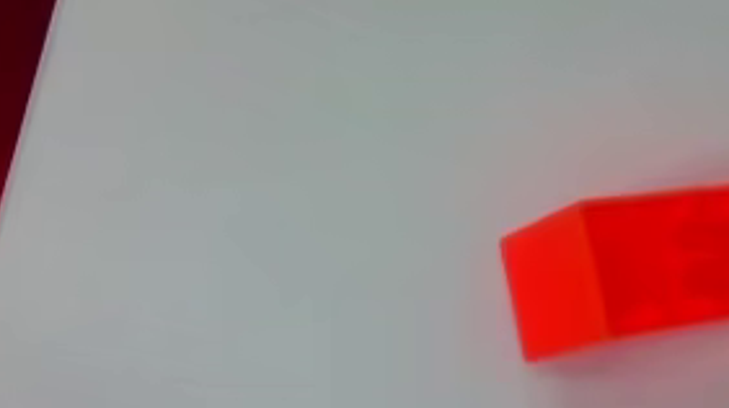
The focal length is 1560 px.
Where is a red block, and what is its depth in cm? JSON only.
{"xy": [660, 269], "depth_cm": 17.7}
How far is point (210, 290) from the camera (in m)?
0.195
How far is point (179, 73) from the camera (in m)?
0.198
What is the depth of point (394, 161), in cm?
19.5
